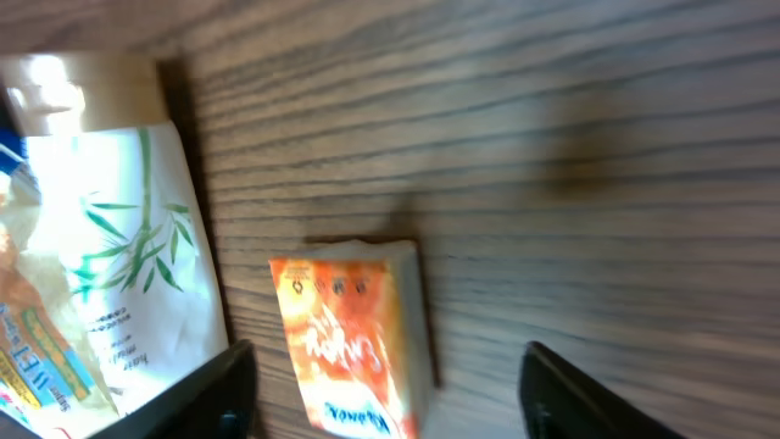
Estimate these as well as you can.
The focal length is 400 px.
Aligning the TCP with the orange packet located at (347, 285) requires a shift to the left.
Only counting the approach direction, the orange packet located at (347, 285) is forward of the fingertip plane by 38 mm.
